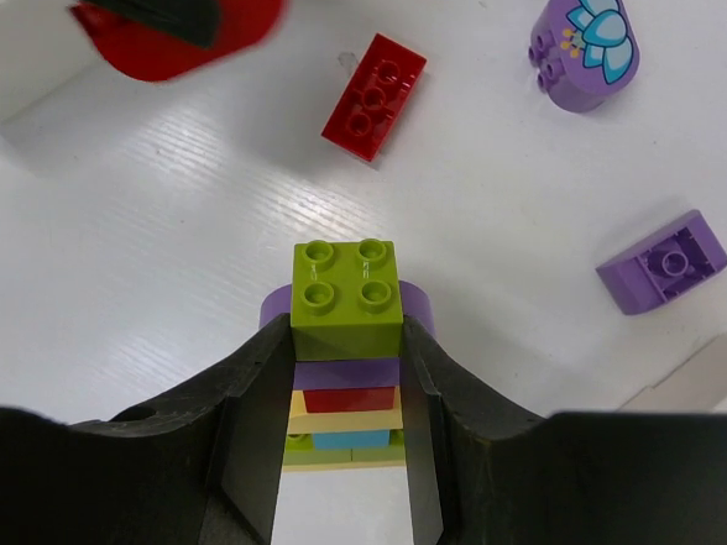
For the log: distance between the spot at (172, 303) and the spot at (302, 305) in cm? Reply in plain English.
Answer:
roughly 18.6 cm
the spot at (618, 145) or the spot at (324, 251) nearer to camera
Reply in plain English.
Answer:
Looks like the spot at (324, 251).
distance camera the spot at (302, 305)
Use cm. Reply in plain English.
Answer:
14.0 cm or so.
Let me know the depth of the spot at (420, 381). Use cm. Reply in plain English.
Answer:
That's 9.3 cm.
